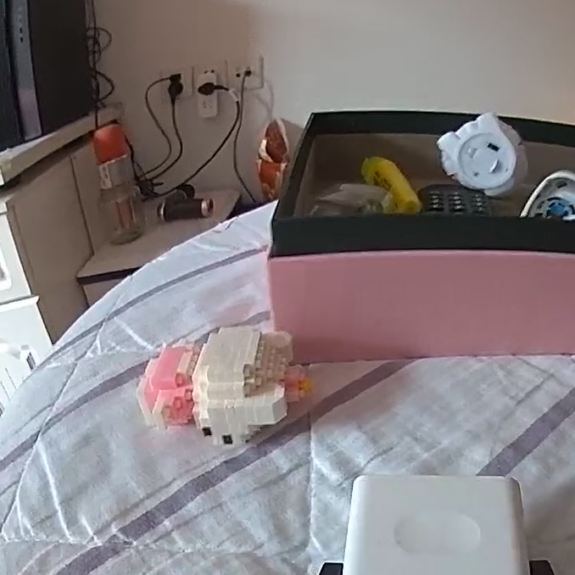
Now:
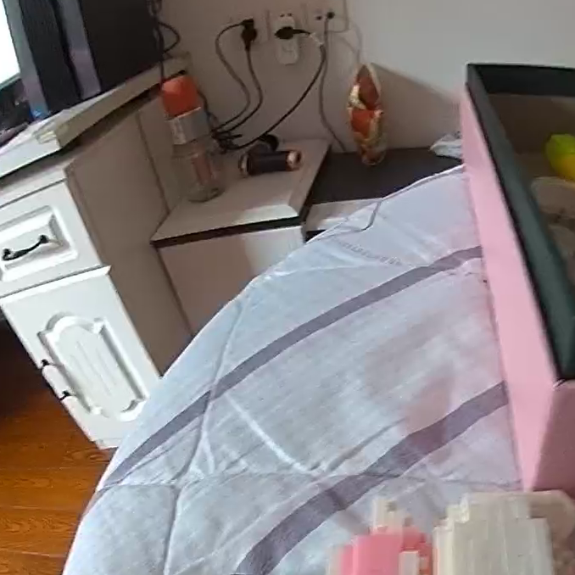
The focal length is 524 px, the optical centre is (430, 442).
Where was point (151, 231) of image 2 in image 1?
[77, 268]
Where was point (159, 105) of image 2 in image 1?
[90, 151]
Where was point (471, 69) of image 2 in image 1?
[312, 116]
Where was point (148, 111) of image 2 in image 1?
[81, 156]
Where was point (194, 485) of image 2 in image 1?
[86, 360]
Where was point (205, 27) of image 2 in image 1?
[137, 79]
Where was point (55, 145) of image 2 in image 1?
[0, 179]
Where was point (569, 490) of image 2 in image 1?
[290, 333]
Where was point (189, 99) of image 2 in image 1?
[118, 147]
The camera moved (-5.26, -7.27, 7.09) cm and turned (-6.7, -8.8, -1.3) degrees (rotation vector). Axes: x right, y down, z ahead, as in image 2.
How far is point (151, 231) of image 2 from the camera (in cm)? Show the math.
Same point in image 1: (77, 268)
Lens distortion: too large to triangulate
Depth by eye ≈ 81.9 cm
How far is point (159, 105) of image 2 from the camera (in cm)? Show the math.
Same point in image 1: (90, 151)
Lens distortion: too large to triangulate
Depth by eye ≈ 73.6 cm
